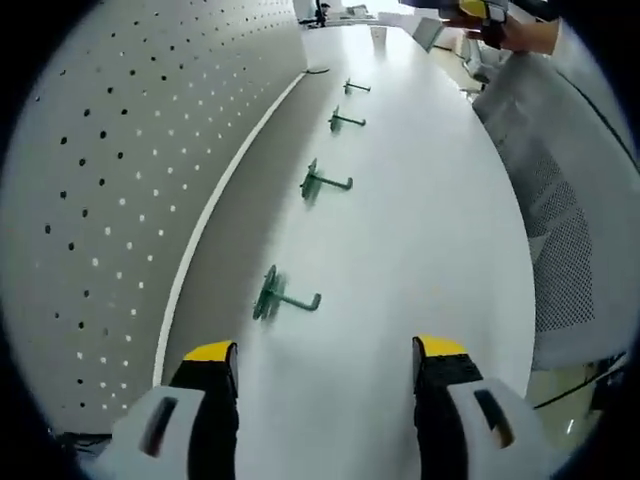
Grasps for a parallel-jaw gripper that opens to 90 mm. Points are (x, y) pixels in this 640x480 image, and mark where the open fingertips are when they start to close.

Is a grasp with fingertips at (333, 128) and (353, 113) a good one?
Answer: No

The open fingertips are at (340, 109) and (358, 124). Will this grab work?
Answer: No

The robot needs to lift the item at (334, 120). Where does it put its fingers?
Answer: [[320, 117], [359, 128]]

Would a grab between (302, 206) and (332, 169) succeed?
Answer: No

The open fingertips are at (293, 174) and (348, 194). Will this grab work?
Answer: Yes

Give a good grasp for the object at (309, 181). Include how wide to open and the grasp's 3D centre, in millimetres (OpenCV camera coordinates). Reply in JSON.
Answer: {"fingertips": [[303, 172], [330, 194]], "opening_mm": 44, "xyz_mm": [-7, -61, 204]}

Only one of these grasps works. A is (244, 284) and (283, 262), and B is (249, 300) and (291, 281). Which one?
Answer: B

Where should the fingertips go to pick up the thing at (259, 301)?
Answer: [[246, 299], [295, 287]]

